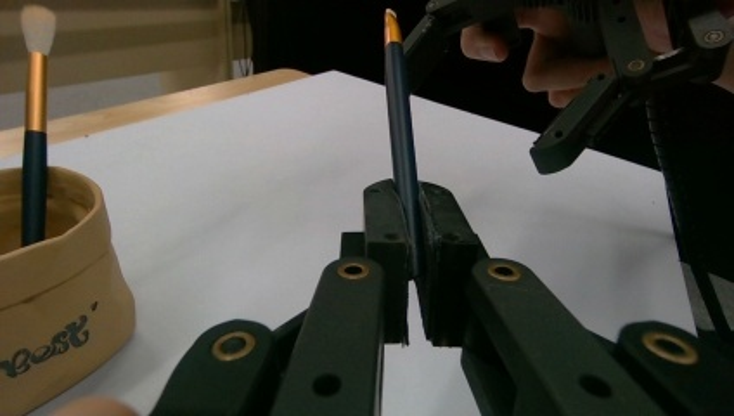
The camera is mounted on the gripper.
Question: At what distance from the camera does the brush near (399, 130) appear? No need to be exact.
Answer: 0.11 m

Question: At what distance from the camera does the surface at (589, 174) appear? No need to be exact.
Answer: 0.42 m

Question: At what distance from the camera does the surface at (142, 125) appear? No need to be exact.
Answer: 0.38 m

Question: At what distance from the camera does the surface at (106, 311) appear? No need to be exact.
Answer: 0.16 m

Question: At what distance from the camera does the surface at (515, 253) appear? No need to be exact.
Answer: 0.29 m

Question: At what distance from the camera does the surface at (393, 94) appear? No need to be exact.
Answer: 0.12 m

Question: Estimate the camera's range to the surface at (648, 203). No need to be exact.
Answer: 0.38 m

